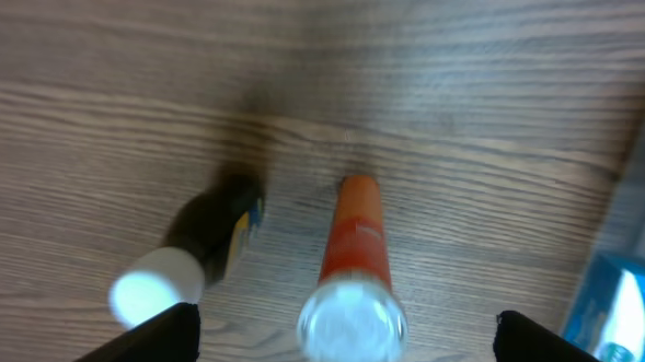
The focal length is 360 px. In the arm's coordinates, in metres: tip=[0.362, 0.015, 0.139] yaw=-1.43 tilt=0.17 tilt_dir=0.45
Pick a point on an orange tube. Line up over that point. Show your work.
Orange tube: at (356, 249)
Spot straight below the gripper: (344, 305)
Offset right in the picture ≈ 0.003 m
Offset up in the picture ≈ 0.005 m
Picture right, in the arm's axes = (cos(yaw), sin(yaw)) = (cos(-1.43), sin(-1.43)) = (0.140, -0.990)
Picture up, in the arm's axes = (-sin(yaw), cos(yaw)) = (0.990, 0.140)
Move = offset right × picture right + offset up × picture up = 0.003 × (0.140, -0.990) + 0.005 × (0.990, 0.140) = (0.005, -0.002) m
Goal = tip + move = (0.362, 0.015) + (0.005, -0.002) = (0.367, 0.013) m
Distance to move = √(0.005² + (-0.002)²) = 0.005 m
Already lined up (within 0.02 m)? 0.005 < 0.02, so yes
